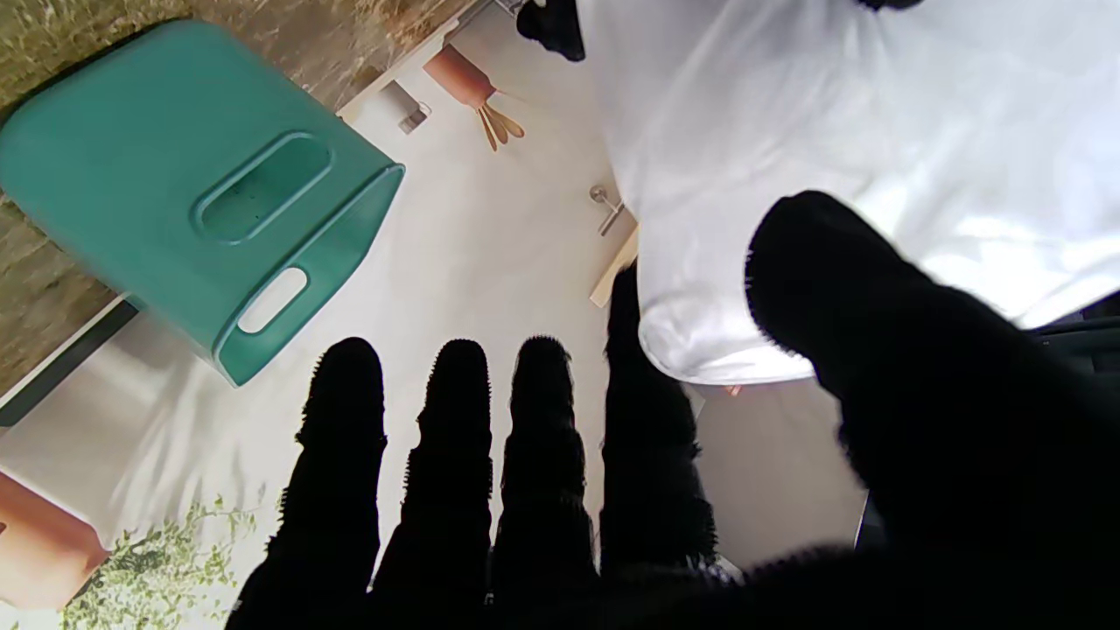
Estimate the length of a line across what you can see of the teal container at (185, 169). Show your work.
Actual span ≈ 26.7 cm
Opposite edges: (66, 77), (336, 289)
Span in the image = √((336 - 66)² + (289 - 77)²) = 343 px
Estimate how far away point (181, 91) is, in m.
0.254
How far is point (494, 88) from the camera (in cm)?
76.3
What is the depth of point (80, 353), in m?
0.466
